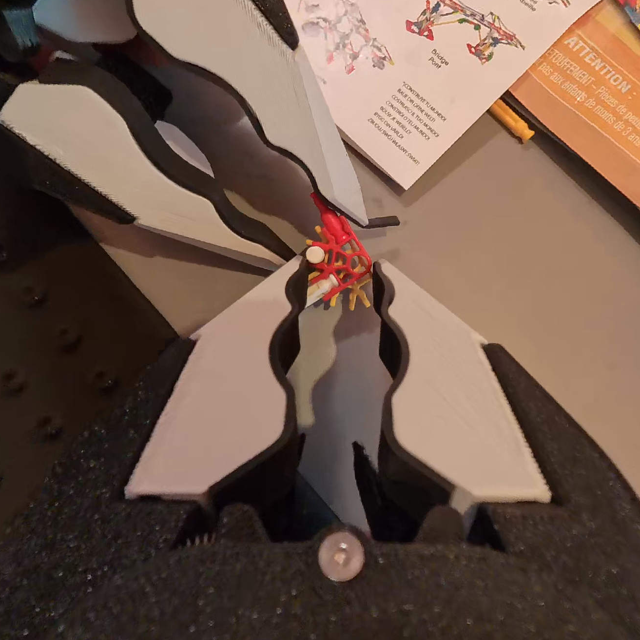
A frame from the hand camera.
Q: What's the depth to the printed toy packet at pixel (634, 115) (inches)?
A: 6.2in.
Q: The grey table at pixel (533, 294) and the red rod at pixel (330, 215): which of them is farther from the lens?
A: The grey table.
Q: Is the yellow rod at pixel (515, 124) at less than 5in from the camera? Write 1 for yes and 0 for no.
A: 0
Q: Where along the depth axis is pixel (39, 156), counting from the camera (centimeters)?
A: 11.5cm.
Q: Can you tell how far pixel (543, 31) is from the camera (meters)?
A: 0.166m.
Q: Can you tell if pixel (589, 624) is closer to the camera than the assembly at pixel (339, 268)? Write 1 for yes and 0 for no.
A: 1
